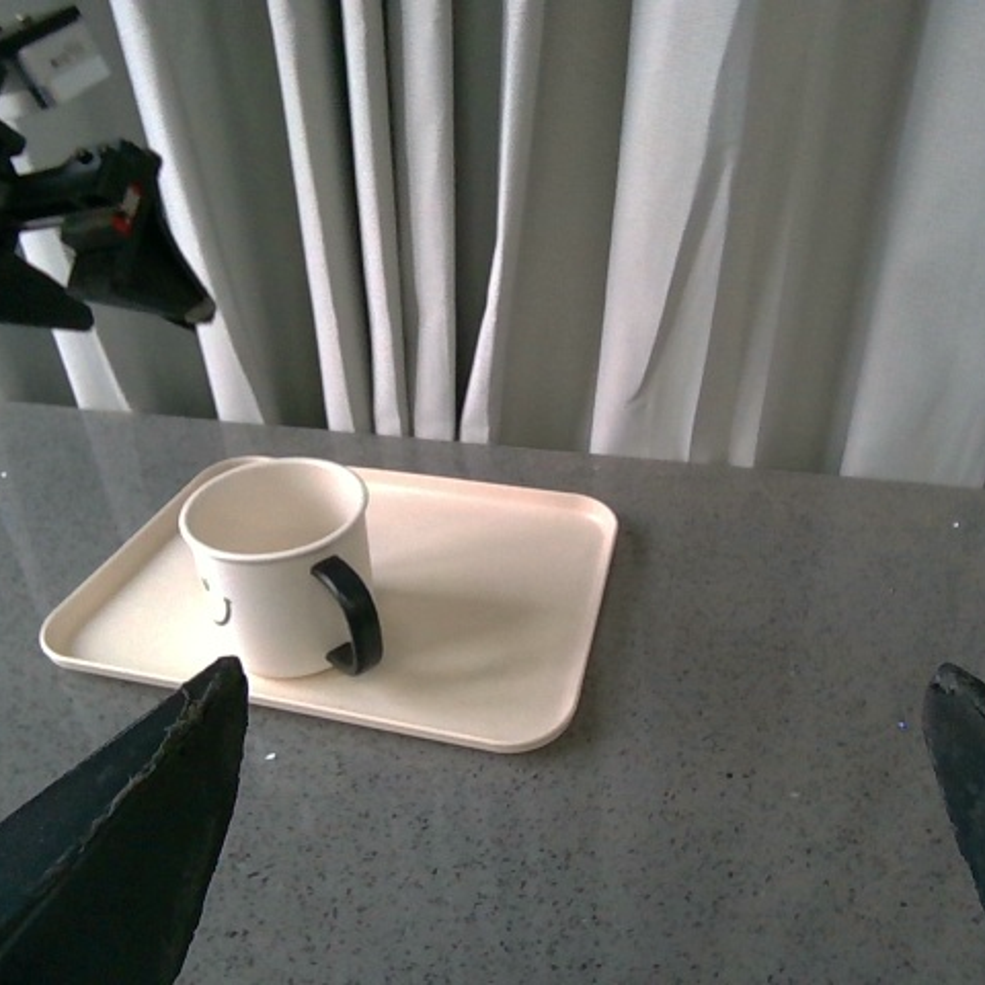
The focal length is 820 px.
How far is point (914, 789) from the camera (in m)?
0.372
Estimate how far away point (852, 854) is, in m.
0.345
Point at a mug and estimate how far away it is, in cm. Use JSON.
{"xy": [276, 532], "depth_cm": 45.8}
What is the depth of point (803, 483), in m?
0.603
